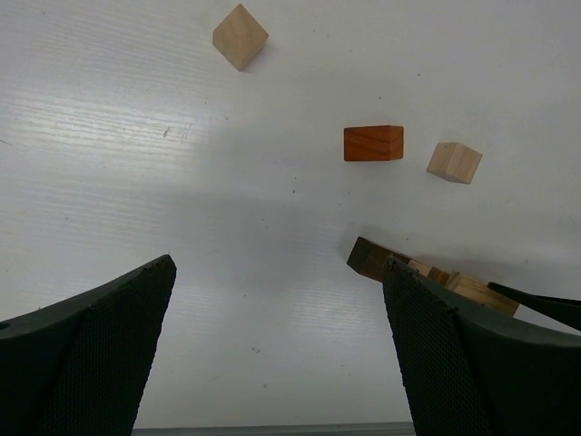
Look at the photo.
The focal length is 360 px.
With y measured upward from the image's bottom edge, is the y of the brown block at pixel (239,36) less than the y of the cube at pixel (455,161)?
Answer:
no
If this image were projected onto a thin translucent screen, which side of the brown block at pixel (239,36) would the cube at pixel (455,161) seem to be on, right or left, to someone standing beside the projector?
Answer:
right
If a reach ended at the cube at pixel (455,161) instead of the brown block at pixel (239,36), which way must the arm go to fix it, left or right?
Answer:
left
